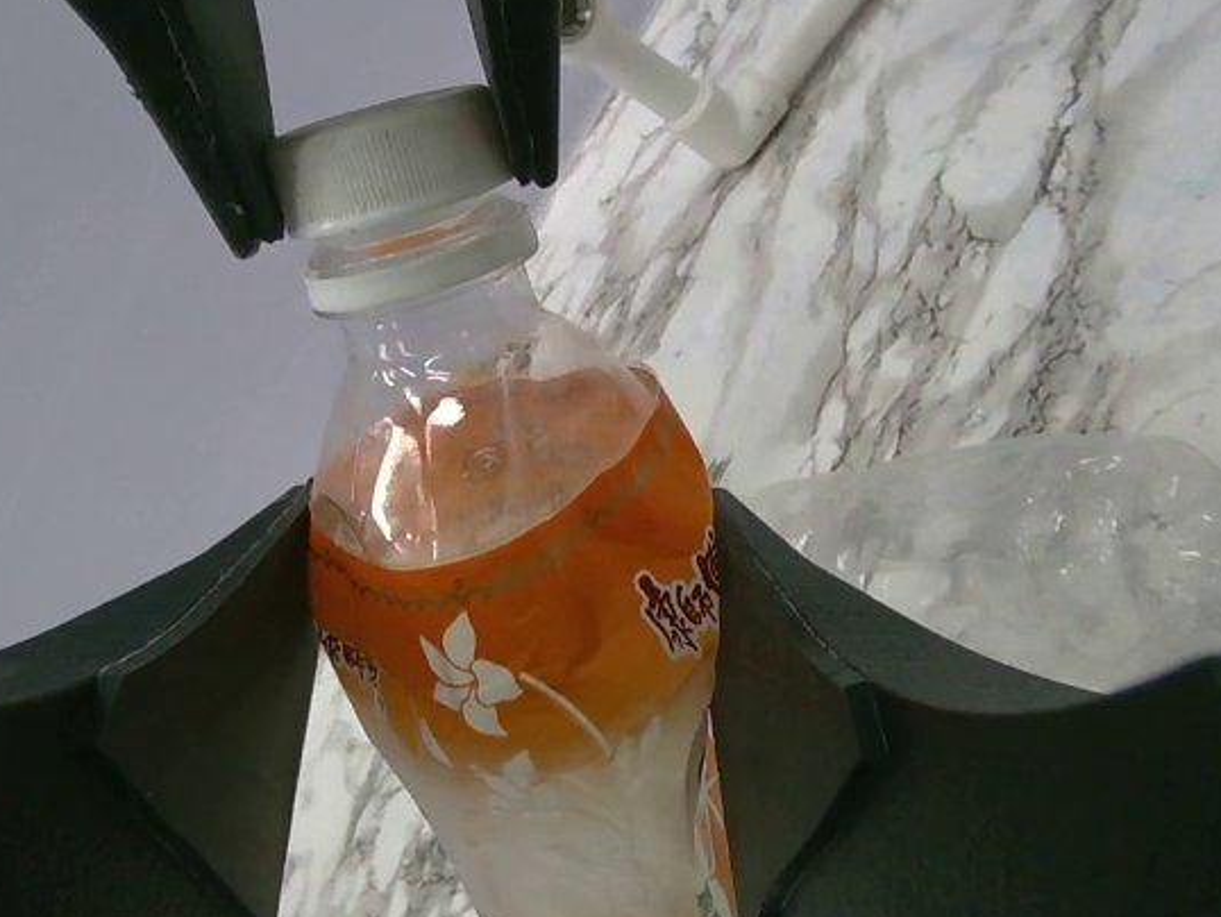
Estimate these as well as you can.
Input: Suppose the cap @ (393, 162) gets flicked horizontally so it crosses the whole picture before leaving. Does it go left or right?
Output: right
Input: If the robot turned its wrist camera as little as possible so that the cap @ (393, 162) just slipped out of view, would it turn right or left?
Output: right
